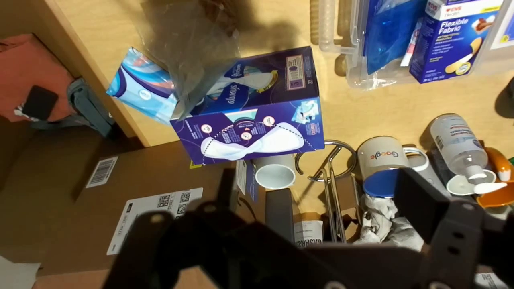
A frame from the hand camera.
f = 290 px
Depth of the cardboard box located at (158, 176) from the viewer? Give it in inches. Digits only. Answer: 22.0
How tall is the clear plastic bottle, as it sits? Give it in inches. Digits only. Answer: 5.7
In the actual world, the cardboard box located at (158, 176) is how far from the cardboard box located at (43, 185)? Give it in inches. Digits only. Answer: 24.7
